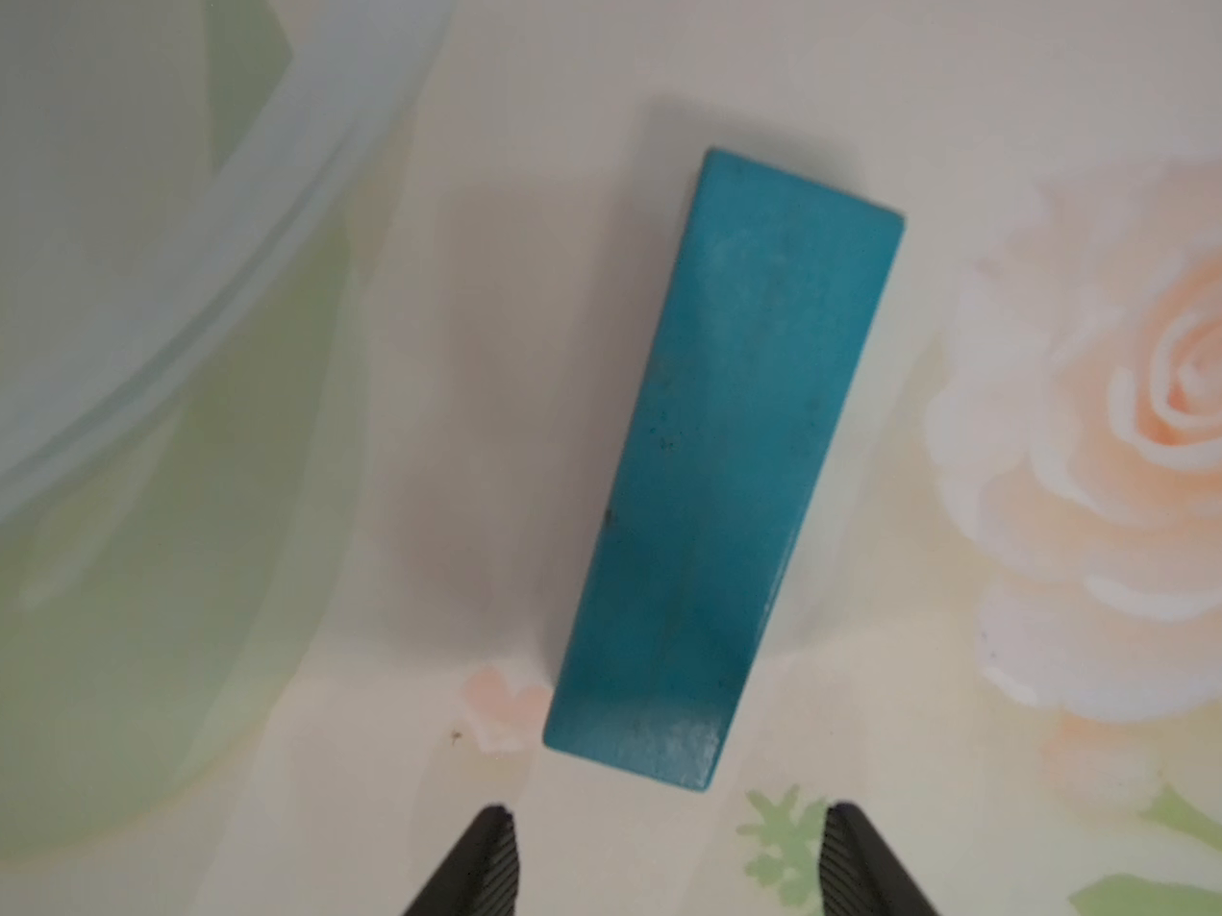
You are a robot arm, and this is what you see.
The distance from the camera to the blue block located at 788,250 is 93mm.
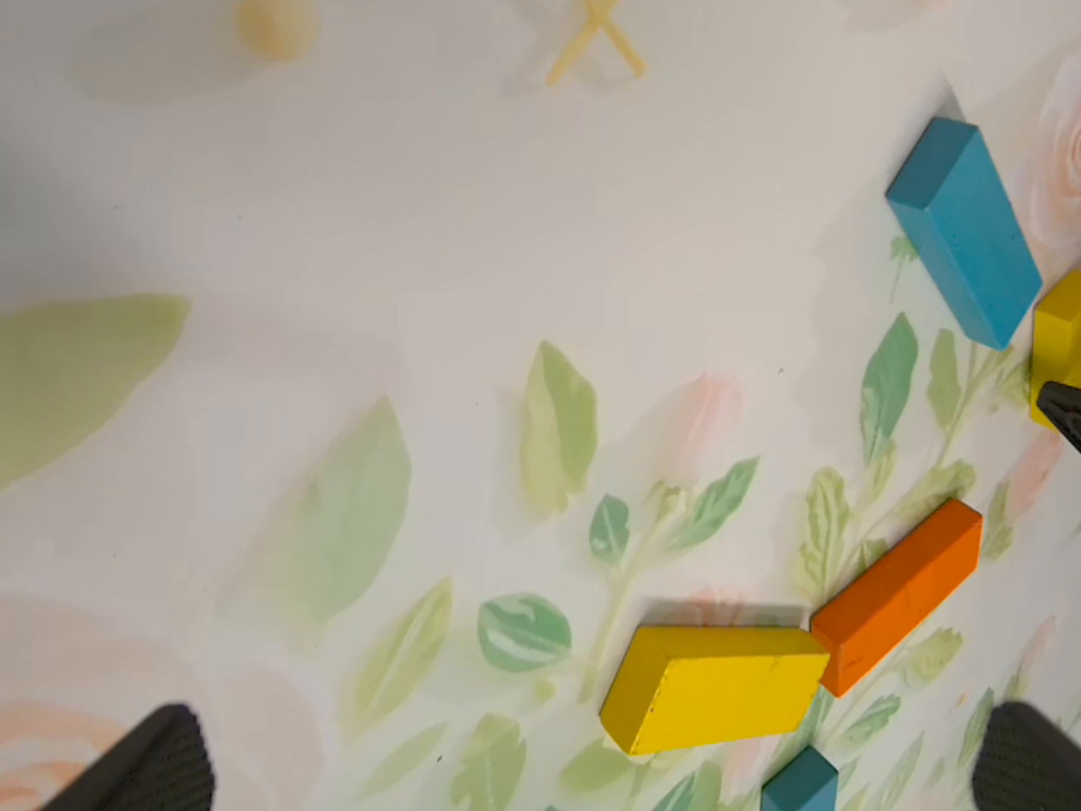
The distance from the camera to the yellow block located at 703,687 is 235mm.
